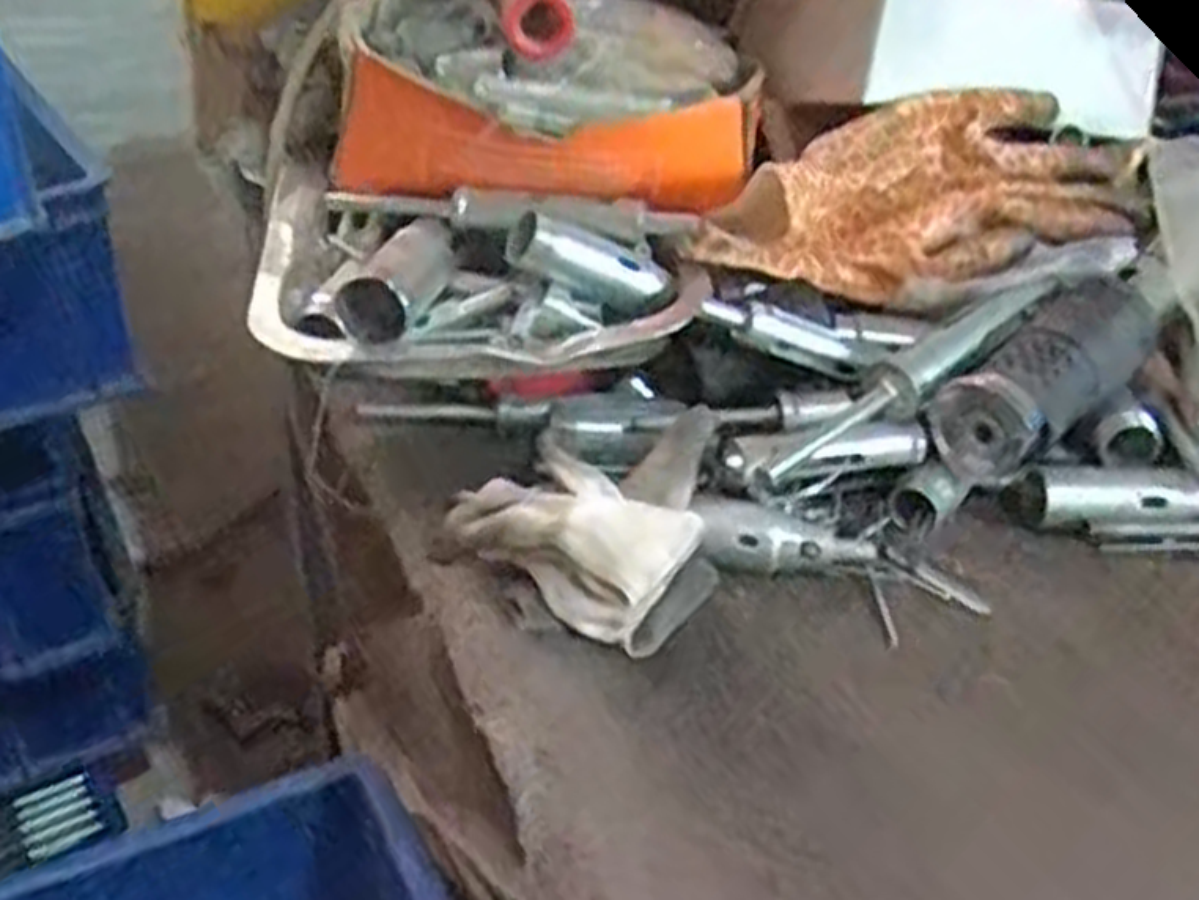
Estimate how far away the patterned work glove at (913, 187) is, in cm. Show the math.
Edge pixels: (679, 254), (1057, 108)
Real span: about 17.6 cm
Span in the image = sqrt((1057 - 679)^2 + (254 - 108)^2) = 405 px
Focal length: about 1260 px
Distance from the camera = focal length * real span / span in the image = 1260 * 17.6 / 405 = 54.8 cm
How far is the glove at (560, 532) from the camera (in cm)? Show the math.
Edge pixels: (443, 532), (704, 532)
Real span: about 9.3 cm
Span in the image = 704 - 443 = 261 px
Distance from the camera = focal length * real span / span in the image = 1260 * 9.3 / 261 = 44.9 cm
